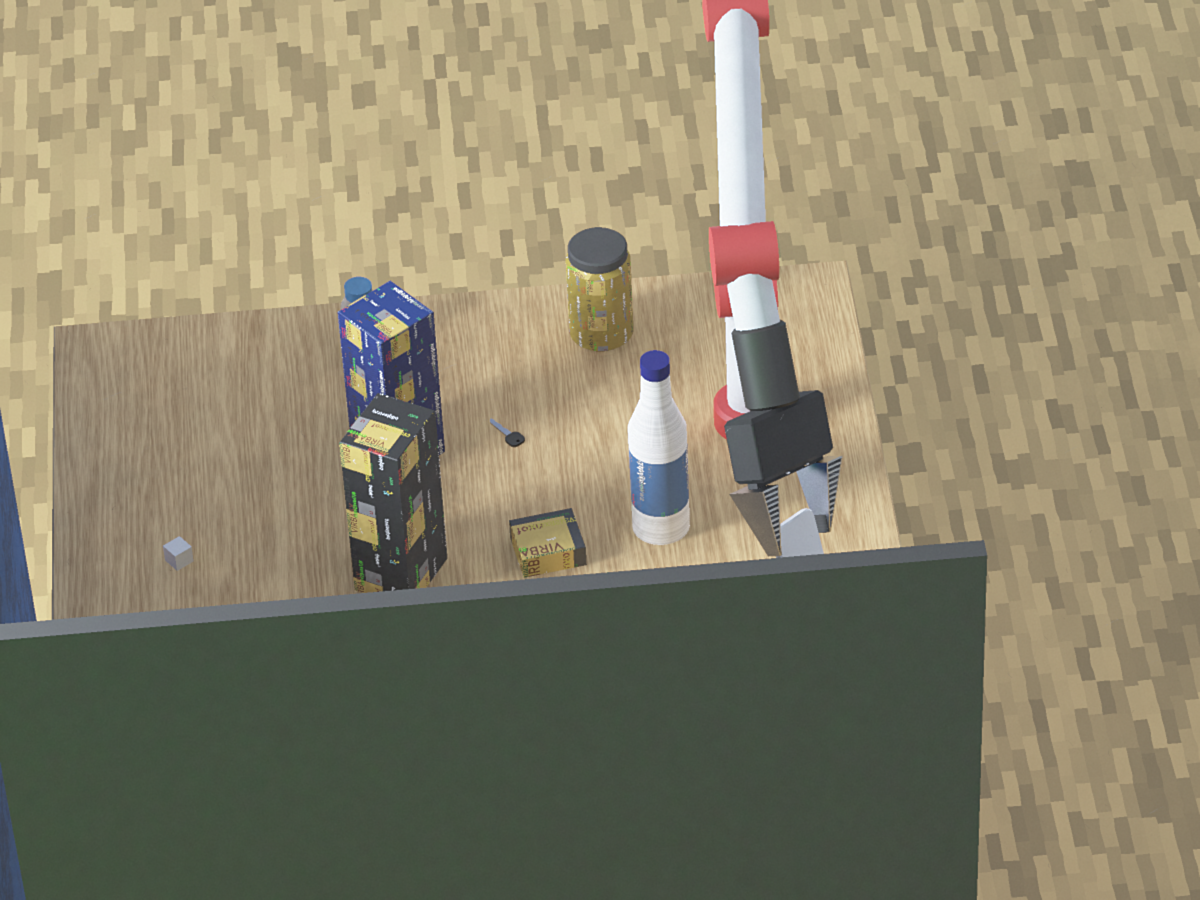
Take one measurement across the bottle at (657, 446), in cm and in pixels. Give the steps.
True size ≈ 5.8 cm
Endpoints: (629, 448), (686, 446)
Size in pixels = √((686 − 629)² + (448 − 446)²) = 57 px
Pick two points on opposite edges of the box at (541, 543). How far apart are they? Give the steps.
True size ≈ 7.0 cm
Endpoints: (514, 549), (581, 536)
Size in pixels = √((581 − 514)² + (549 − 536)²) = 68 px
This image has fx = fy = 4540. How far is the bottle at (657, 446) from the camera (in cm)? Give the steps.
Distance from the camera = focal length × true size ÷ size in pixels = 4540 × 5.8 ÷ 57 = 462.0 cm
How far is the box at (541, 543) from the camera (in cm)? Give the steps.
Distance from the camera = focal length × true size ÷ size in pixels = 4540 × 7.0 ÷ 68 = 467.4 cm
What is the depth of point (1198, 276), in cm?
621.9
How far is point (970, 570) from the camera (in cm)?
406.6
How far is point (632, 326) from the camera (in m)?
4.944
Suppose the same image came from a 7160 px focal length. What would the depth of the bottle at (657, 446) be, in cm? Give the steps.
Distance from the camera = focal length × true size ÷ size in pixels = 7160 × 5.8 ÷ 57 = 728.6 cm
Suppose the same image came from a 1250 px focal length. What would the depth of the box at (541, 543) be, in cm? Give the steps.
Distance from the camera = focal length × true size ÷ size in pixels = 1250 × 7.0 ÷ 68 = 128.7 cm
